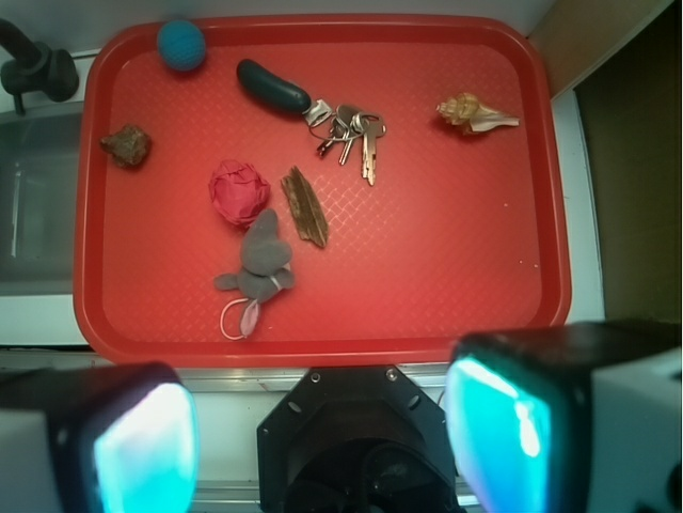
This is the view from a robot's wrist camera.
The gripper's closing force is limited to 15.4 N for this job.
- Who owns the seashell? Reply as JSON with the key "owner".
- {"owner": "can't tell from the photo"}
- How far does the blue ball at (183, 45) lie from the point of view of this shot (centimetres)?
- Roughly 28.4 cm from the viewpoint.
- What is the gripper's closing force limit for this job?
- 15.4 N
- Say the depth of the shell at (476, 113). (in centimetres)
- Estimated at 28.9 cm.
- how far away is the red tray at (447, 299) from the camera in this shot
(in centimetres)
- Somewhere near 29.5 cm.
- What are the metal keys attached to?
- A dark oblong fob
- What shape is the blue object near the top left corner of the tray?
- It is round, like a ball.
